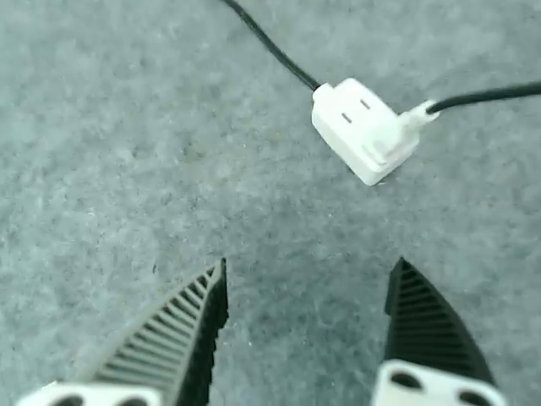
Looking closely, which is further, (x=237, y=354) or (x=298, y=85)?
(x=298, y=85)

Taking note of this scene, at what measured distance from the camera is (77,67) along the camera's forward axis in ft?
0.791

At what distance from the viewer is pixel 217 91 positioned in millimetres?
222

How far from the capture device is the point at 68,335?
18.1cm

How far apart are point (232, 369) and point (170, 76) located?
0.547 ft

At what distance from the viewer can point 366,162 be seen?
176mm

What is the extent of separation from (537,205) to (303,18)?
164mm

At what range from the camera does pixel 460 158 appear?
0.190 metres

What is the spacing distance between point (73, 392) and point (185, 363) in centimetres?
2.1

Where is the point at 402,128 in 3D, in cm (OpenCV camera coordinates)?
(5.6, -3.1, 16.1)

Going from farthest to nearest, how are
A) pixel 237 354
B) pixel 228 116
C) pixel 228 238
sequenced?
pixel 228 116
pixel 228 238
pixel 237 354

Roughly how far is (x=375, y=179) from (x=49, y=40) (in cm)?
22.9

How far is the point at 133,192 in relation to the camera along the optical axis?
204mm

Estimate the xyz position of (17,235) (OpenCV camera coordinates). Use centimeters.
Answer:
(-13.3, 1.7, 20.3)

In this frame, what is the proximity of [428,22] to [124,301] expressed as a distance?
0.737 ft

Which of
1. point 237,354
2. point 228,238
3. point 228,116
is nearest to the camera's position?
point 237,354

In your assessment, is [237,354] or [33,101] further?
[33,101]

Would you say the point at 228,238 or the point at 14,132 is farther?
the point at 14,132

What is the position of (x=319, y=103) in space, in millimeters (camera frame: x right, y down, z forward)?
(26, -50, 192)

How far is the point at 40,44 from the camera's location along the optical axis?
0.828 feet

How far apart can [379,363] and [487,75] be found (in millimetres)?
159

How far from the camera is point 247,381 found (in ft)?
0.541

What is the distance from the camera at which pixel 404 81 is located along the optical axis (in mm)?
209
